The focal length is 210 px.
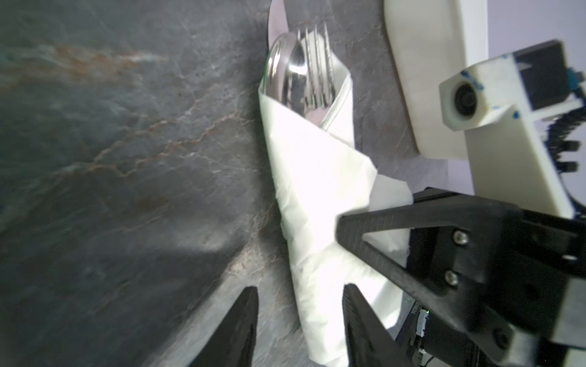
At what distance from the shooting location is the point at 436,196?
0.450 ft

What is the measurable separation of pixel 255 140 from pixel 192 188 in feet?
0.134

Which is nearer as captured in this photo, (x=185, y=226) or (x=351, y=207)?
(x=185, y=226)

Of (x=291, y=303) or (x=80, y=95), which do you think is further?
(x=291, y=303)

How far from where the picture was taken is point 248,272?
11.5 cm

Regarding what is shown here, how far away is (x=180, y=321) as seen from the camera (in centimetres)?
9.2

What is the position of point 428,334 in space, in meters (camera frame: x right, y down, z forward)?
(0.190, 0.207, 0.297)

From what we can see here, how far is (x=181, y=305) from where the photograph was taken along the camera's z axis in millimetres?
93

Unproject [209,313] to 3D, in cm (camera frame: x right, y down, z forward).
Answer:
(-4.3, 6.1, 10.1)

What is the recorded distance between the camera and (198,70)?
0.308 feet

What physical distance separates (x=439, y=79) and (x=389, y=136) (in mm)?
69

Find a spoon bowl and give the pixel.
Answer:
(286,73)

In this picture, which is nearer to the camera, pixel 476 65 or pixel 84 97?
pixel 84 97

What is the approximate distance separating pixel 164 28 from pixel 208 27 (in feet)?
0.065

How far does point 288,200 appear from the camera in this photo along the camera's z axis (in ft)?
0.366

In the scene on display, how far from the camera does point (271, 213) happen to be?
0.125m

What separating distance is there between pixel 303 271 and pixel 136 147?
9.9cm

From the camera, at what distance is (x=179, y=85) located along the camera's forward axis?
8.9 centimetres
